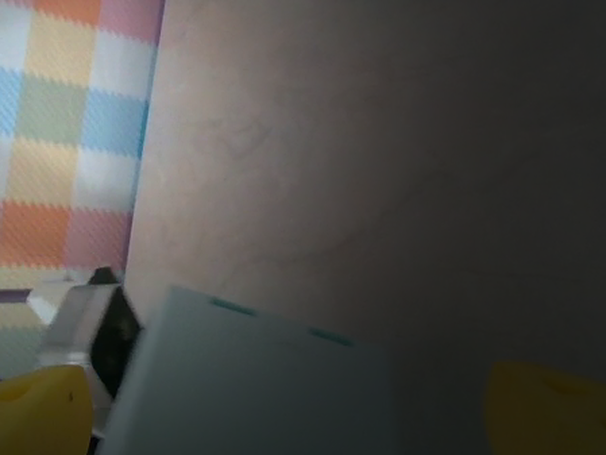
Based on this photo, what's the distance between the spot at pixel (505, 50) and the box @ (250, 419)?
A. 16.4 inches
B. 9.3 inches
B.
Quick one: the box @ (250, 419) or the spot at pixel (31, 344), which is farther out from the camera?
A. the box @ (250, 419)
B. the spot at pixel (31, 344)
B.
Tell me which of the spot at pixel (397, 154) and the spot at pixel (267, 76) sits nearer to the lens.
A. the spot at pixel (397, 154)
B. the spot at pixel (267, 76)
A.
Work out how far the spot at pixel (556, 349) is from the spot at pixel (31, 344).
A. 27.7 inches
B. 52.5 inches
A.
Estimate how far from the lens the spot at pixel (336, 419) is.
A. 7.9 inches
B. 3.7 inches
A.
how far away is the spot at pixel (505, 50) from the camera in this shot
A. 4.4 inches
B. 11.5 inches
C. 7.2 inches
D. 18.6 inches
B.
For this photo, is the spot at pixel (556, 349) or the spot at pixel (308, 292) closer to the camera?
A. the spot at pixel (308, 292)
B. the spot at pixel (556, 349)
B.
